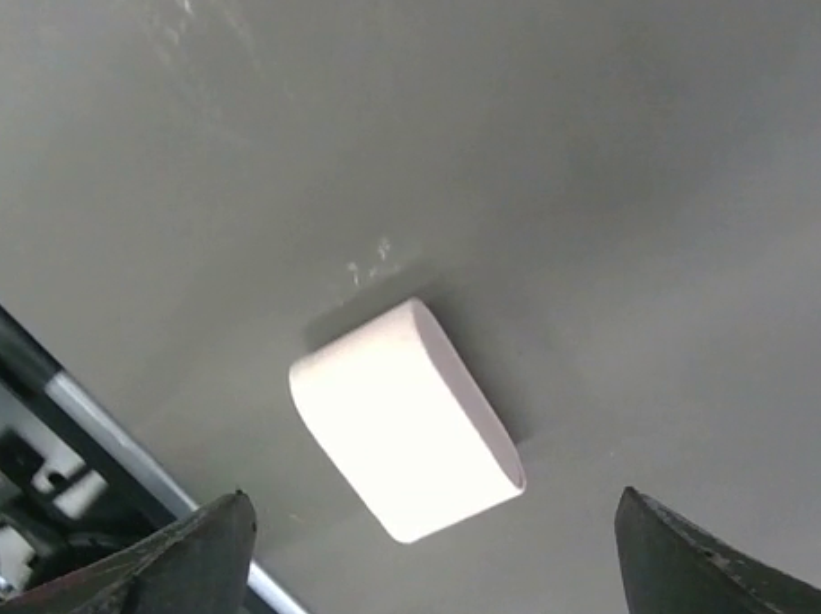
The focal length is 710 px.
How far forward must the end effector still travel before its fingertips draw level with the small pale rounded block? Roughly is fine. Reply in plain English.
The small pale rounded block is 2 inches ahead.
